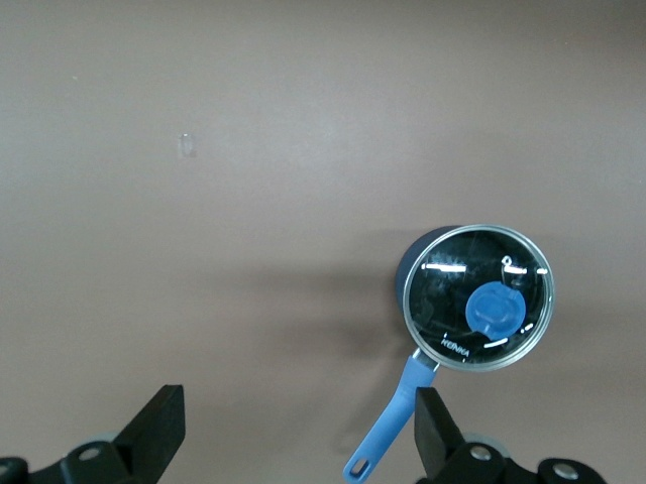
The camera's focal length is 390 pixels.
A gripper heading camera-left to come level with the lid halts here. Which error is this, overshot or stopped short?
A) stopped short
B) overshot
B
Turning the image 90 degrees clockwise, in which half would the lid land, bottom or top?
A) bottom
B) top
A
